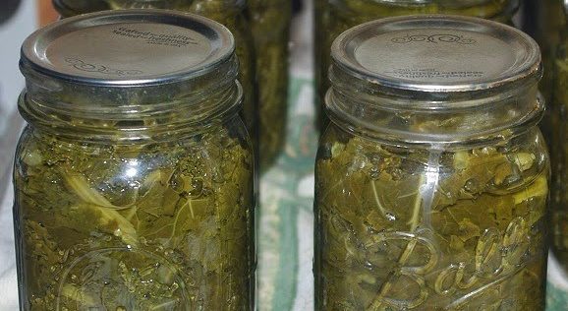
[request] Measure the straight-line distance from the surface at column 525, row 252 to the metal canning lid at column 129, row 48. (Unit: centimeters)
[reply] About 18.0 cm.
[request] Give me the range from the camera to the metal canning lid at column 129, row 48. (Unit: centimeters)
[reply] About 72.1 cm.
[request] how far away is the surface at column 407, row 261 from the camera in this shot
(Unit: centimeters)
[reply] About 70.0 cm.
